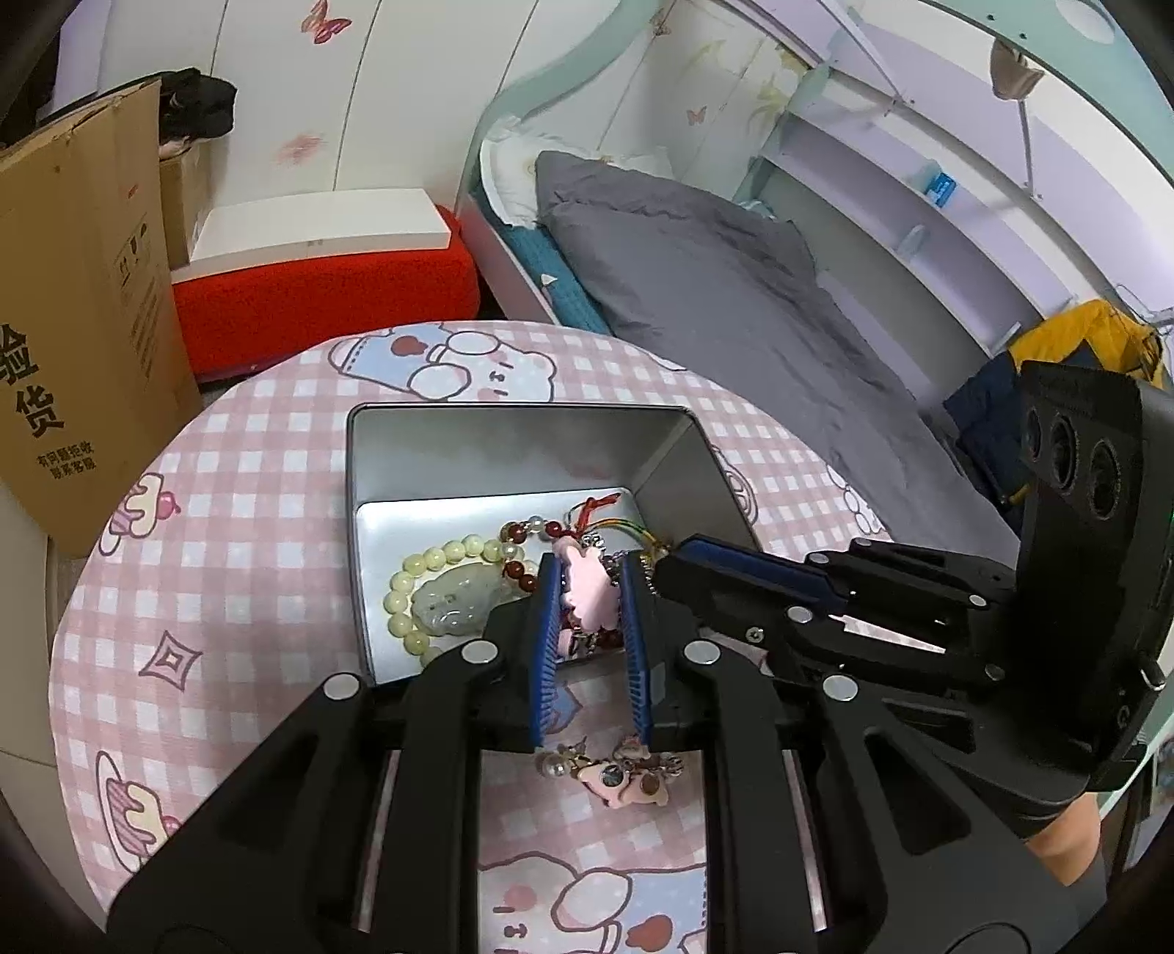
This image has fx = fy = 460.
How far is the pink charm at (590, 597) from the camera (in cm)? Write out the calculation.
Real span ≈ 2.4 cm
Edges: (581, 546), (596, 631)
Apparent span = √((596 - 581)² + (631 - 546)²) = 86 px
Distance = focal length · real span / apparent span = 460 · 2.4 / 86 = 12.8 cm
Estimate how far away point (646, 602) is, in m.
0.095
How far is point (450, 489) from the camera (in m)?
0.193
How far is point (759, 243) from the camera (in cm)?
126.9
